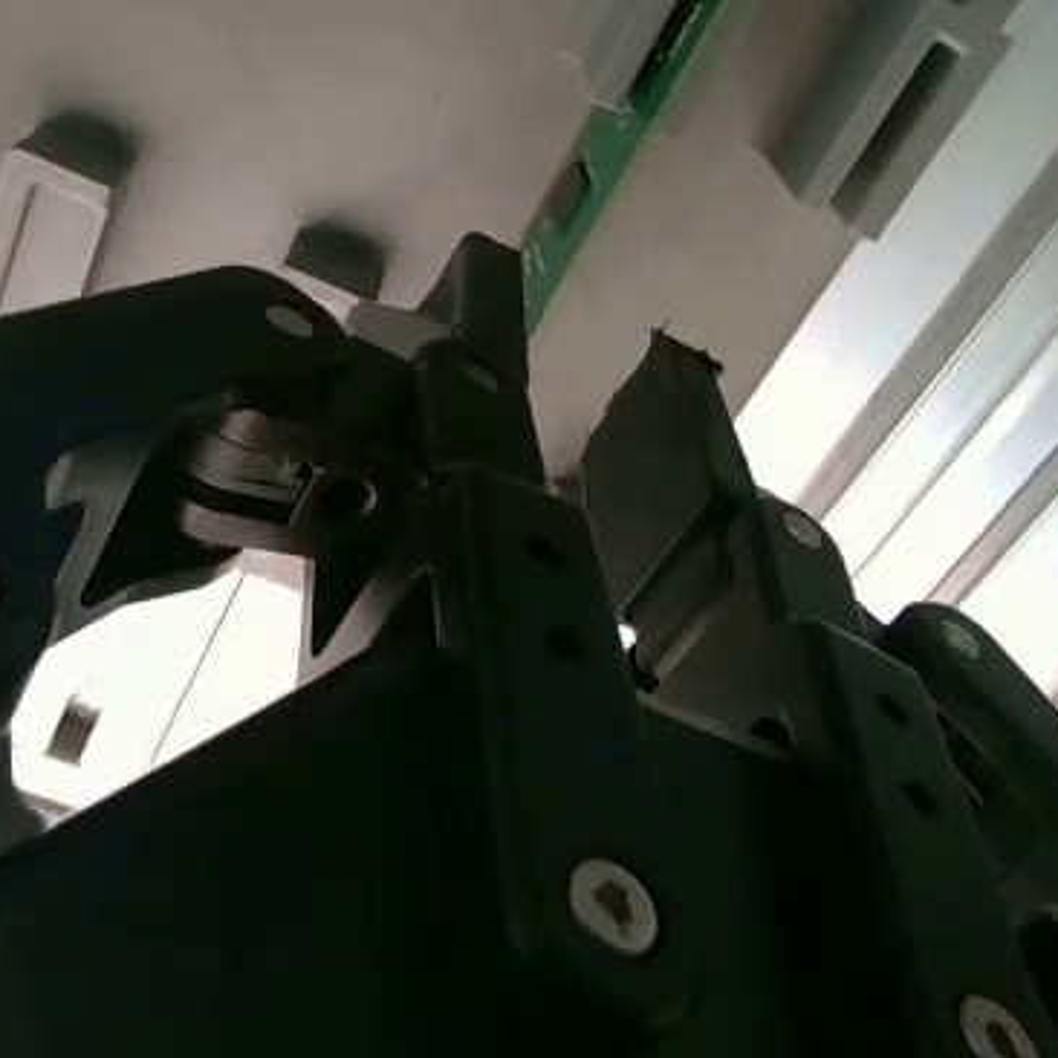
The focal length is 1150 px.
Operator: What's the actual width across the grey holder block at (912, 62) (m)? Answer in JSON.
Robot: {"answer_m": 0.022}
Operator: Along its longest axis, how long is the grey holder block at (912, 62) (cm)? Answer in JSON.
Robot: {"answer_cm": 3.3}
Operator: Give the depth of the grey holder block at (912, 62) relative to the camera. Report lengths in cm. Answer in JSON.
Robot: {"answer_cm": 16.6}
